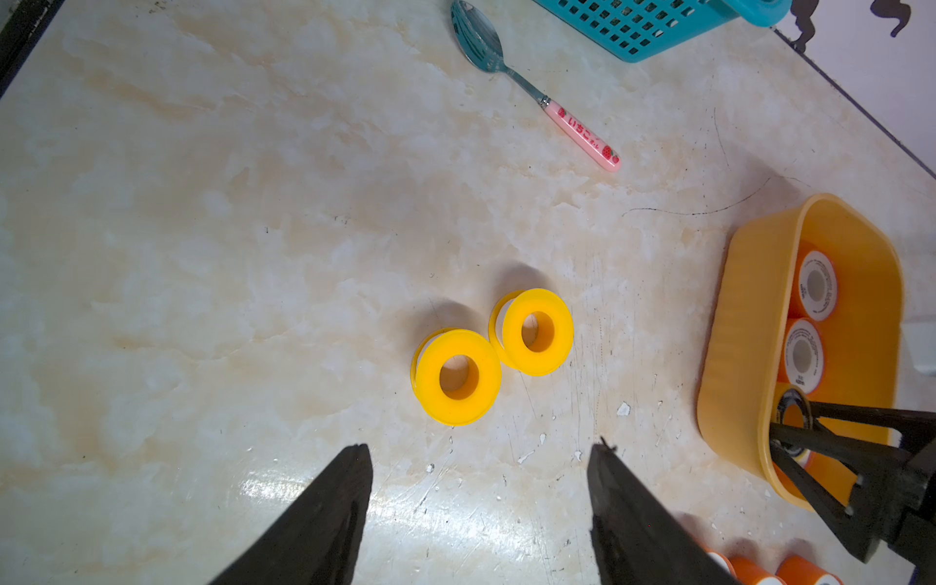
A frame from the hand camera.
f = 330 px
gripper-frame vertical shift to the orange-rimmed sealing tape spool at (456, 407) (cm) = down by 7.1
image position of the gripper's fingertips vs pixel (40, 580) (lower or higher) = higher
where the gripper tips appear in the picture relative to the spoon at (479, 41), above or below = below
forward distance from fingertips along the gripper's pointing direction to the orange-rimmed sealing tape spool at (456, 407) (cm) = 8.7
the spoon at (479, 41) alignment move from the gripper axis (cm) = right by 0.6; up by 12.6
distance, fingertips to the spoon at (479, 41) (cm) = 25.8
